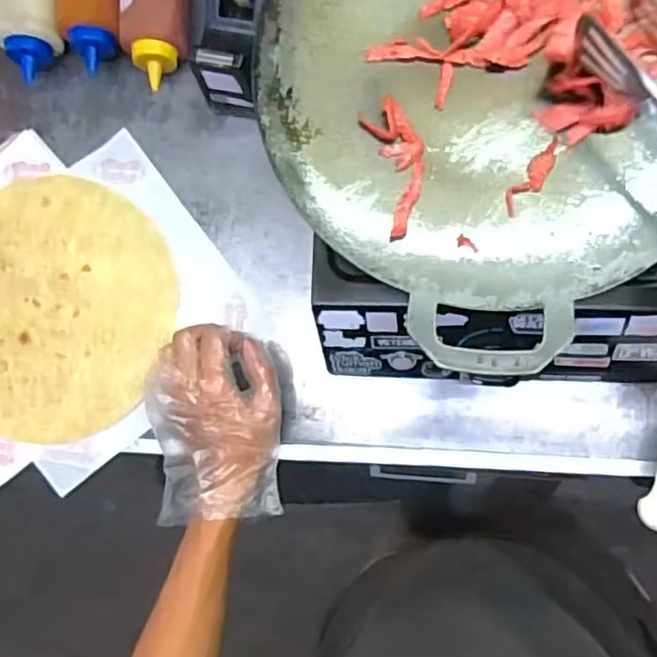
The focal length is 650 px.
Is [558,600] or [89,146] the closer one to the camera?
[558,600]

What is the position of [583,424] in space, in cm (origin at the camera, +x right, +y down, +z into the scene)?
(22.7, 8.5, 55.7)

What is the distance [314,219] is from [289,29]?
0.141 meters

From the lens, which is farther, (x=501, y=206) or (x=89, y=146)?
(x=89, y=146)

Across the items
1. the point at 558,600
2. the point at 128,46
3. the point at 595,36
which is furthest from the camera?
the point at 128,46

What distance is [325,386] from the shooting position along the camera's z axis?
60.7cm

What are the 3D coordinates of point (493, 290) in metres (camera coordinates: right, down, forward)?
(0.110, -0.025, 0.422)

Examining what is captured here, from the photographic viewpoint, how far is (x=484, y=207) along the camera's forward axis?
43.8 cm

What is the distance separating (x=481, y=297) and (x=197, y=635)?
32.3 cm

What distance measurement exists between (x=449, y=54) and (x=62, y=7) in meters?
0.371

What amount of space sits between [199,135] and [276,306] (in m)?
0.184

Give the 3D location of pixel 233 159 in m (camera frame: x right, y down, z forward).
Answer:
(-0.087, -0.160, 0.628)

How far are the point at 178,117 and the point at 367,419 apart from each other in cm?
34.2

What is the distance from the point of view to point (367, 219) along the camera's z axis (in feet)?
1.455

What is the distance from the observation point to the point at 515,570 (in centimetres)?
55.0

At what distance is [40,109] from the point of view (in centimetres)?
67.5

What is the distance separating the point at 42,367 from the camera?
0.639 meters

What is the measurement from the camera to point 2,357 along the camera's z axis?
643mm

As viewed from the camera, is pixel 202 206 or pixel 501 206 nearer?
pixel 501 206

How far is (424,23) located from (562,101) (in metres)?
0.113

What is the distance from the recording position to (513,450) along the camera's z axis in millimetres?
563

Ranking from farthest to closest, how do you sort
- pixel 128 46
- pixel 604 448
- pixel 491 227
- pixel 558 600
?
pixel 128 46 > pixel 604 448 > pixel 558 600 > pixel 491 227

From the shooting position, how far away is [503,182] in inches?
17.25
